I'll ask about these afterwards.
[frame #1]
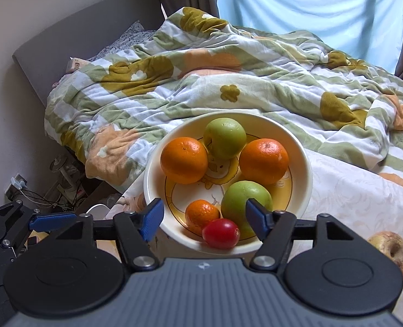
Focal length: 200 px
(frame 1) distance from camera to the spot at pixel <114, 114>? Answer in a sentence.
It's about 67.9 cm away.
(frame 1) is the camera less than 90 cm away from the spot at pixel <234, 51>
yep
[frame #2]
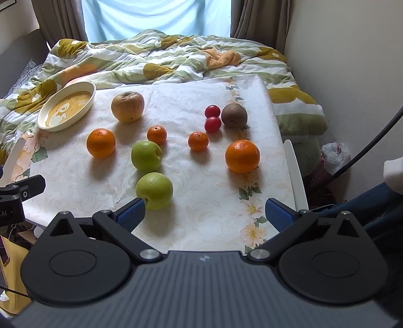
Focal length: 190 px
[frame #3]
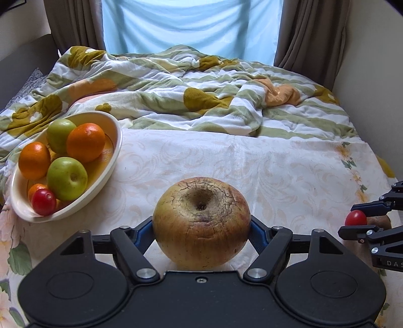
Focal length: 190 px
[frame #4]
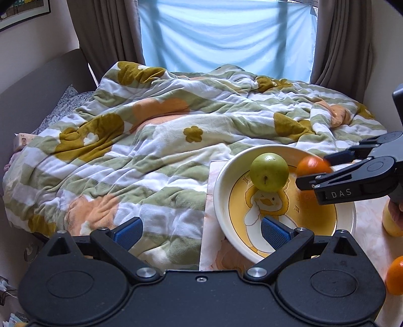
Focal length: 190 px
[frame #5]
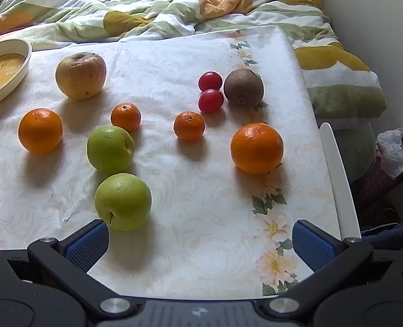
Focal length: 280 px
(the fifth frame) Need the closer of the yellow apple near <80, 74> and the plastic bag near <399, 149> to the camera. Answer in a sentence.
The yellow apple is in front.
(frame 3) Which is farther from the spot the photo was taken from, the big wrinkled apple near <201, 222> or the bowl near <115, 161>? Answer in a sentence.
The bowl is more distant.
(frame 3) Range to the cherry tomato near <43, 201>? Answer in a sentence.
I'd estimate 13.7 cm.
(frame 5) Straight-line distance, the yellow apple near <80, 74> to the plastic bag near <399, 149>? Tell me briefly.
76.7 cm
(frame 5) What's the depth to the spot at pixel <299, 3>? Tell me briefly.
Maybe 92.5 cm.
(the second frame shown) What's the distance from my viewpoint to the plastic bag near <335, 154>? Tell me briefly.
Estimated at 64.5 cm.
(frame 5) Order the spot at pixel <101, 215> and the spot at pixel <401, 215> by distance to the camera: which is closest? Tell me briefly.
Closer: the spot at pixel <101, 215>
